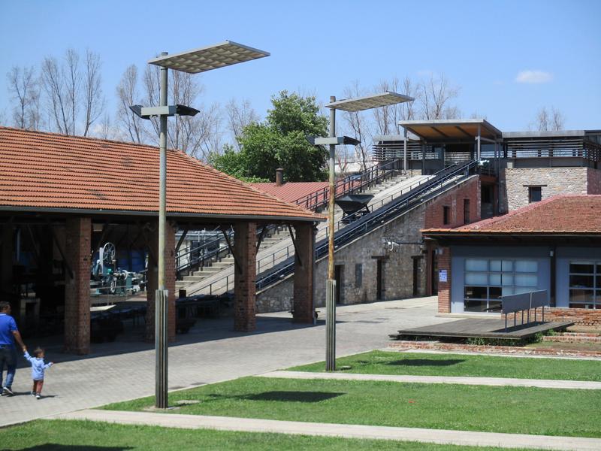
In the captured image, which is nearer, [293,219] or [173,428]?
[173,428]

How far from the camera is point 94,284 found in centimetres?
3862

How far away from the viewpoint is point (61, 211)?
64.5 ft

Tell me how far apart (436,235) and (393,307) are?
620 cm

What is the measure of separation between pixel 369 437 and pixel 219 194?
16.1 meters

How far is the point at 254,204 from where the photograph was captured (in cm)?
2628

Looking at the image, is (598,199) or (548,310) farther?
(598,199)

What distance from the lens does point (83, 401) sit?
1427 cm

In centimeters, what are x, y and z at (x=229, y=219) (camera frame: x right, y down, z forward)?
(-205, -18, 2505)

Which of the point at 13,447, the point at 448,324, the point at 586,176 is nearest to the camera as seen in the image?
the point at 13,447

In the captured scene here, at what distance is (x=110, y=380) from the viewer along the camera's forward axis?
1669cm

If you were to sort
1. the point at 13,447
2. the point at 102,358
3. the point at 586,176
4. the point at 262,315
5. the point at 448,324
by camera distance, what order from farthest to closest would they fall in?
the point at 586,176 → the point at 262,315 → the point at 448,324 → the point at 102,358 → the point at 13,447

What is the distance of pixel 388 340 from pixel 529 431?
1301 cm

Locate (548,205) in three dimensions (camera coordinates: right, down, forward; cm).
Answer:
(981, -79, 3425)

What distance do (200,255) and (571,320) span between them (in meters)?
20.0

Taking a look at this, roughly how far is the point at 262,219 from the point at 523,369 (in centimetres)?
1071

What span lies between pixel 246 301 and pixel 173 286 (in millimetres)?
2764

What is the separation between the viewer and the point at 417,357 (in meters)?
19.7

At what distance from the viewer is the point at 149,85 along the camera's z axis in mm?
62969

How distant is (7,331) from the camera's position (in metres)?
14.3

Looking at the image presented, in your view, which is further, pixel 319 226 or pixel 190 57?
pixel 319 226

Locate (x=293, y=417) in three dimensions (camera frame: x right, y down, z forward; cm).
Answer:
(-10, 267, 1205)

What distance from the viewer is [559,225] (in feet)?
101
